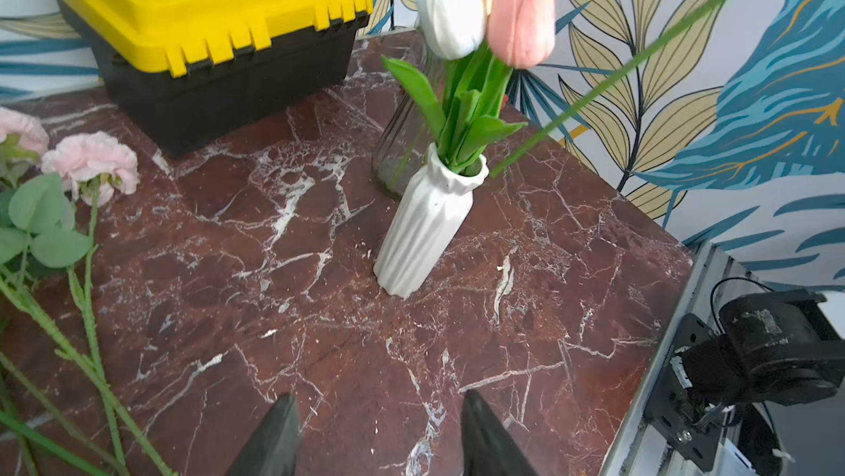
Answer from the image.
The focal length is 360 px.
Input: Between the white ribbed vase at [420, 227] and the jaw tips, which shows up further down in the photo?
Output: In the photo, the jaw tips appear further down.
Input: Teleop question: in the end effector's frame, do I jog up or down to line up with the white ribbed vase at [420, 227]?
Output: It's down.
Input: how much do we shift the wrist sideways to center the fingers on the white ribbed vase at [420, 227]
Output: About 0.039 m to the right, I think.
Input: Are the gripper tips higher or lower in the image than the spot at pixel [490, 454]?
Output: In the image, the gripper tips appear higher than the spot at pixel [490, 454].
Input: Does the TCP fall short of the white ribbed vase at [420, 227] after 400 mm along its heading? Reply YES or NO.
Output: NO
